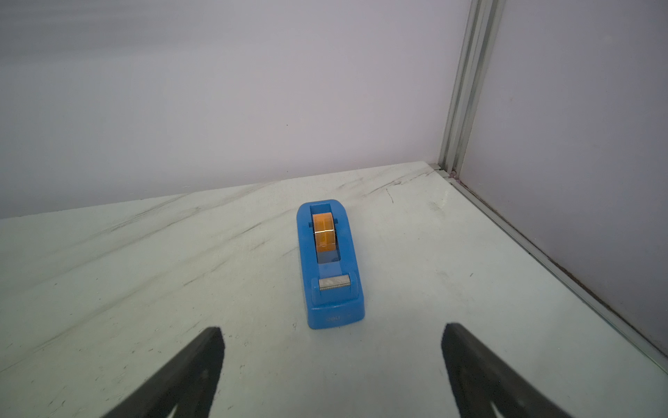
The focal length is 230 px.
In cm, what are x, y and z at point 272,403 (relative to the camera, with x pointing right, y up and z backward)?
(-4.0, -13.0, -16.4)

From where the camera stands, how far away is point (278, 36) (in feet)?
1.080

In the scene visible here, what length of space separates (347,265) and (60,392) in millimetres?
235

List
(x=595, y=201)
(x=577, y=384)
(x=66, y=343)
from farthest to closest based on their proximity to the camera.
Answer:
(x=595, y=201)
(x=66, y=343)
(x=577, y=384)

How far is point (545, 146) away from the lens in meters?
0.288

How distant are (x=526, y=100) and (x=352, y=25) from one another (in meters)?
0.253

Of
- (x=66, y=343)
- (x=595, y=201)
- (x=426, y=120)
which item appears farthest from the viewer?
(x=426, y=120)

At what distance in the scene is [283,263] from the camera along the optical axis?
262mm

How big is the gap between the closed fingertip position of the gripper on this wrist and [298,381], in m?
0.109

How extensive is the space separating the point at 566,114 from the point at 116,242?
1.841ft

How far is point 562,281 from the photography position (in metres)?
0.233

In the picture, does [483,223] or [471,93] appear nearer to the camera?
[483,223]

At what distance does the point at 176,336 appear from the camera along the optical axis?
0.204 meters

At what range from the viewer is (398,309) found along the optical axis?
0.703ft

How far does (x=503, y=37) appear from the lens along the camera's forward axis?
320 millimetres

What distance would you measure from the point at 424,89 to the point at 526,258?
281mm

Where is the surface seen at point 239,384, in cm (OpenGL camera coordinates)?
(-6.7, -12.5, -17.4)

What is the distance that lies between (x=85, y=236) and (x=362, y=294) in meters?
0.379

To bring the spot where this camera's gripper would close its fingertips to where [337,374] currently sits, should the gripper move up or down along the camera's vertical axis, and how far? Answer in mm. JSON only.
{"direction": "down", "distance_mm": 68}

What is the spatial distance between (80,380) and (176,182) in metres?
0.287

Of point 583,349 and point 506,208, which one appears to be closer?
point 583,349

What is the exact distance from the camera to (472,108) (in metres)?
0.389

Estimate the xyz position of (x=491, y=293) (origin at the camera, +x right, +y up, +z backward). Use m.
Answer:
(0.155, -0.079, -0.224)

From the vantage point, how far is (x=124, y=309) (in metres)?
0.226

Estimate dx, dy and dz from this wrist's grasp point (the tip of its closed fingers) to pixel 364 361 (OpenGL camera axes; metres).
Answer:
(0.026, -0.063, -0.087)

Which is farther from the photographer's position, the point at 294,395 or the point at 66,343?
the point at 66,343

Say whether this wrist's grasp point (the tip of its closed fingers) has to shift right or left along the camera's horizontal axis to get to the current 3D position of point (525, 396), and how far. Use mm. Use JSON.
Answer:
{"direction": "right", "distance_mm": 50}
